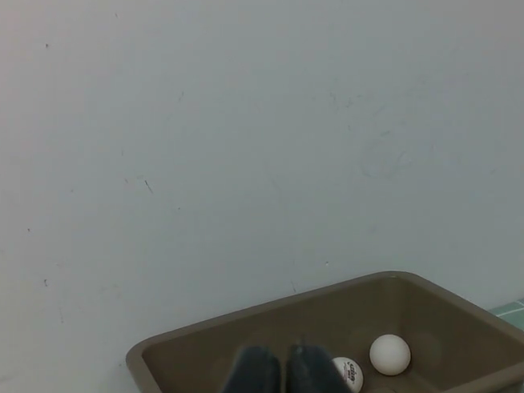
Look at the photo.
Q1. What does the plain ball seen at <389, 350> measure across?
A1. It measures about 4.0 centimetres.

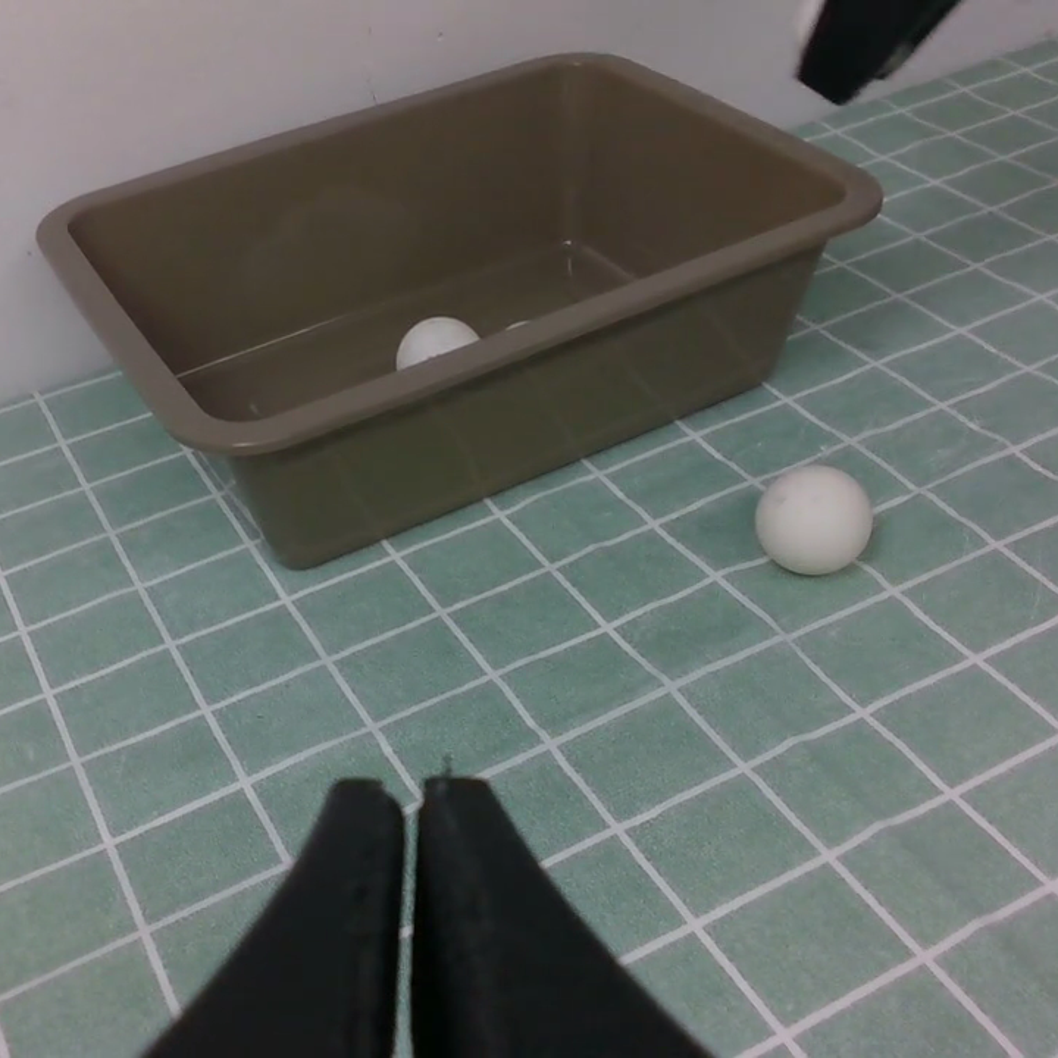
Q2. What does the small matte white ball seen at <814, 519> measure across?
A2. It measures about 4.0 centimetres.

